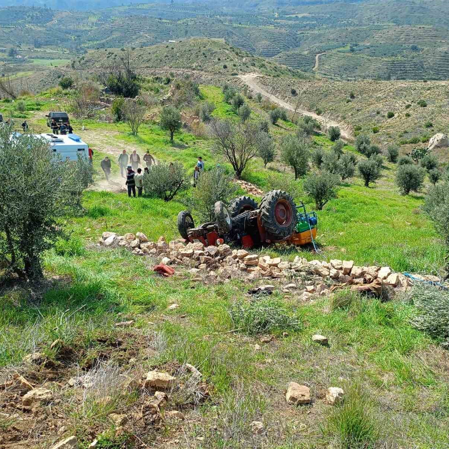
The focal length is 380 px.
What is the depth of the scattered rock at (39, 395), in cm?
348.2
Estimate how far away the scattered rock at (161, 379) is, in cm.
383.0
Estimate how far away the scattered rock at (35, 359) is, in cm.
401.2
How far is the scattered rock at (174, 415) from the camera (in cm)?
360.7
